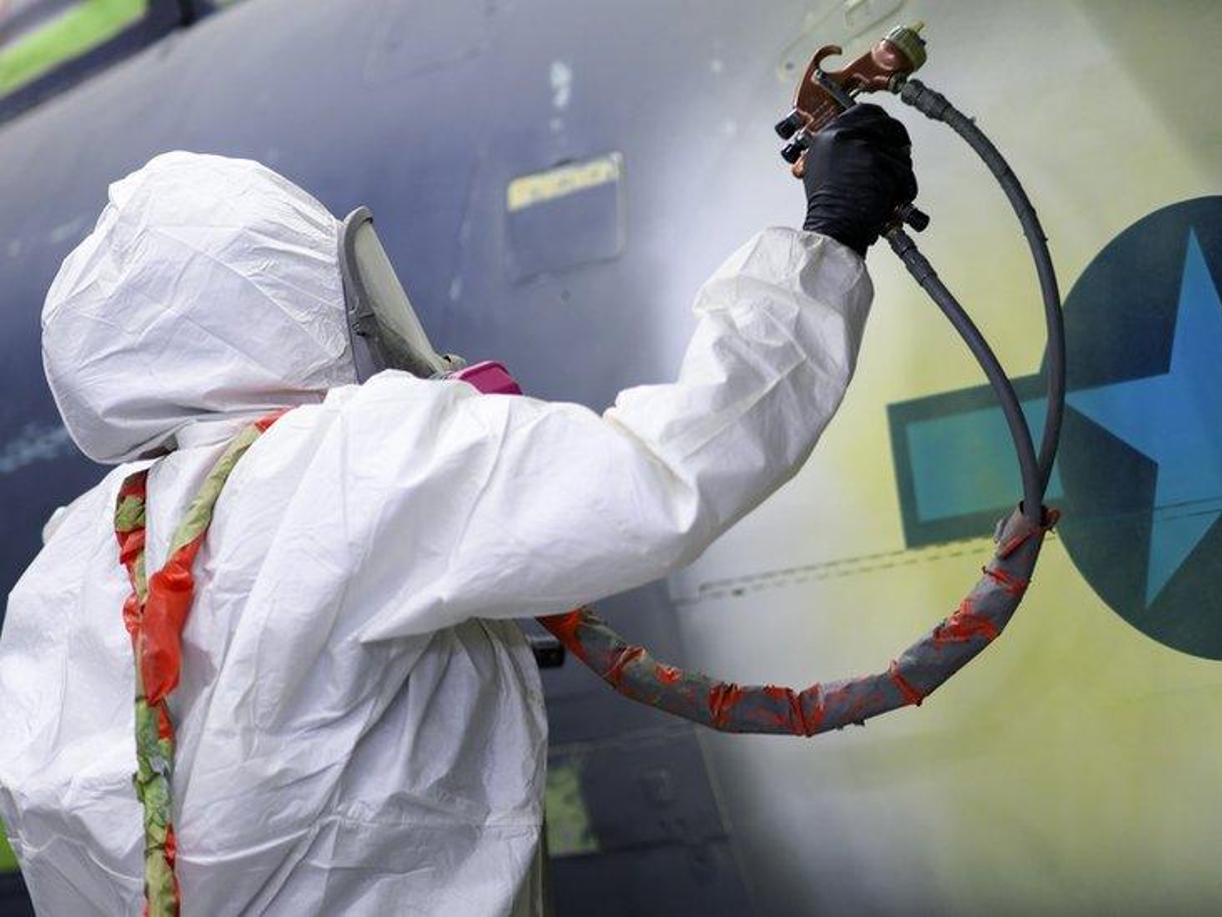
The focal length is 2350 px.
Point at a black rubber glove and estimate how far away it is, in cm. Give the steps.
Pixel: (857, 176)
Edge pixels: (838, 241), (875, 106)
Span in pixels = √((875 − 838)² + (241 − 106)²) = 140 px
Physical span ≈ 11.8 cm
Depth = focal length × physical span / span in pixels = 2350 × 11.8 / 140 = 198.1 cm
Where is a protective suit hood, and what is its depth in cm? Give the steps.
Pixel: (196, 306)
Edge pixels: (59, 410), (326, 209)
Span in pixels = √((326 − 59)² + (410 − 209)²) = 334 px
Physical span ≈ 29.4 cm
Depth = focal length × physical span / span in pixels = 2350 × 29.4 / 334 = 206.9 cm
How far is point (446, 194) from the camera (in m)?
2.449
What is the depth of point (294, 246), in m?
2.096
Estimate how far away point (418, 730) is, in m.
1.988
